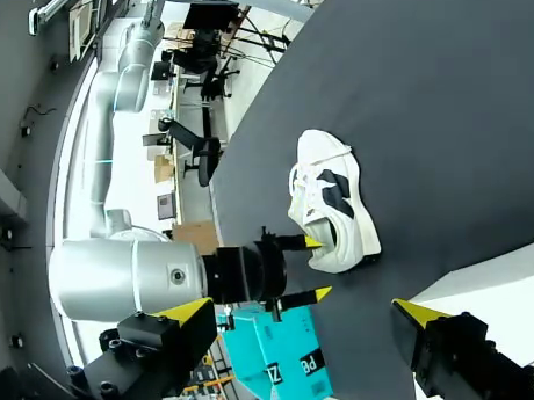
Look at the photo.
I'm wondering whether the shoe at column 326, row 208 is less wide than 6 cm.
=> Nope.
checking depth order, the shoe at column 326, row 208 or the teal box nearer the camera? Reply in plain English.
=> The nearer one is the shoe.
